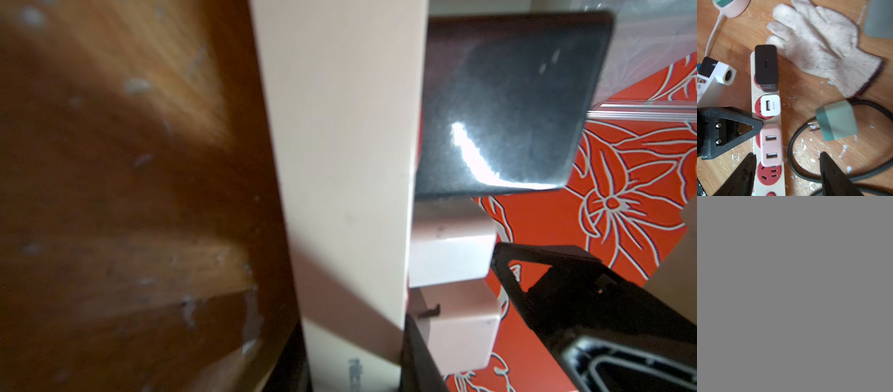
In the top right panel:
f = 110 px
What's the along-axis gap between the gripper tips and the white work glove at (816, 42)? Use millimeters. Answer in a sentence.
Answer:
For the fingertips to be even with the white work glove at (816, 42), the arm must advance 128 millimeters.
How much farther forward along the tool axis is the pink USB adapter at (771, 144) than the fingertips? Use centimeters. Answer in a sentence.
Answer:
In the pointing direction, the distance still to close between the jaws and the pink USB adapter at (771, 144) is 2.8 centimeters.
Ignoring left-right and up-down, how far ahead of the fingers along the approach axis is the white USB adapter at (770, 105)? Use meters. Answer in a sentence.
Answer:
The axial distance from the jaws to the white USB adapter at (770, 105) is 0.060 meters.
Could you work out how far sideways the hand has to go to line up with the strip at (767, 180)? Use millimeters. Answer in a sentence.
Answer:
Lining my fingers up with the strip at (767, 180) takes a sideways move of 27 millimeters left.
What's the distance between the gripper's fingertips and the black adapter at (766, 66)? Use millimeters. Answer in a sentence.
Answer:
The distance separating the black adapter at (766, 66) from the fingertips is 95 millimeters.
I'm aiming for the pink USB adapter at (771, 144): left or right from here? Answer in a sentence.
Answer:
Measured against the claw, the pink USB adapter at (771, 144) lies left.
